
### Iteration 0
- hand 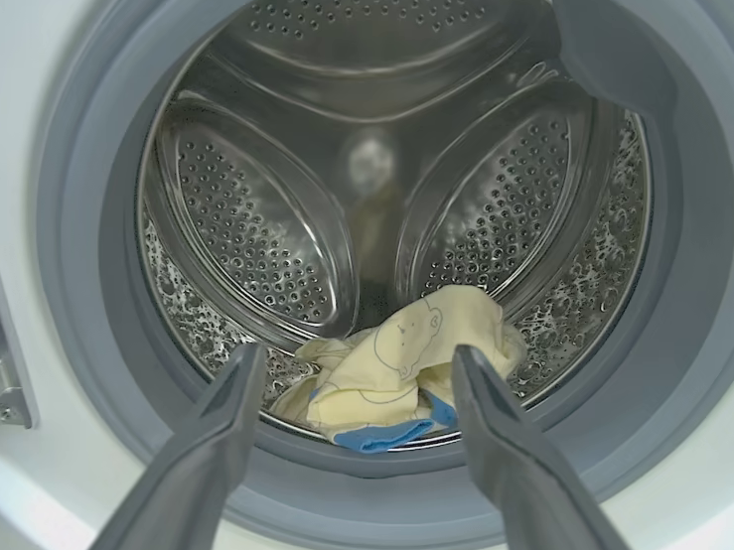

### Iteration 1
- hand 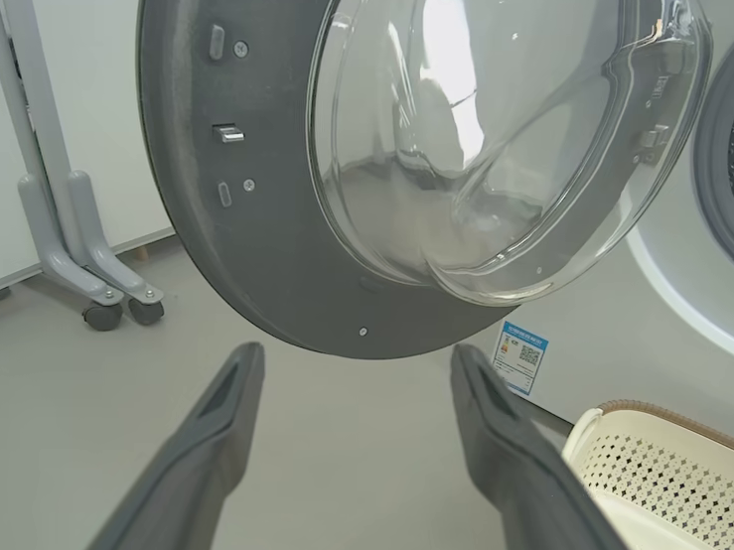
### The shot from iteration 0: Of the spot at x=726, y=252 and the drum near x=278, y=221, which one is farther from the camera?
drum near x=278, y=221

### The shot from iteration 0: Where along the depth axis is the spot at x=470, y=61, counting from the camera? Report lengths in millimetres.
487

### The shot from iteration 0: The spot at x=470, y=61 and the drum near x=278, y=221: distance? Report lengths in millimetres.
253

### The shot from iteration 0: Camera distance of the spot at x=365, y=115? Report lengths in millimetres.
520

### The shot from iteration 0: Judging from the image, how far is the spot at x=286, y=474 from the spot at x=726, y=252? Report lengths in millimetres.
256

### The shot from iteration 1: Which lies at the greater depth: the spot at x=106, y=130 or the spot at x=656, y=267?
spot at x=106, y=130

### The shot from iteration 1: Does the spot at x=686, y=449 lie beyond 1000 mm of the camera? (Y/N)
N

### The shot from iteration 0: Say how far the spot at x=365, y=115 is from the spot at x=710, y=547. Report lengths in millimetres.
455

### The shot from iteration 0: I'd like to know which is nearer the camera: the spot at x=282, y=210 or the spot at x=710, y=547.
spot at x=710, y=547

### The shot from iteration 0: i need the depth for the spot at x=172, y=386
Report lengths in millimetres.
267

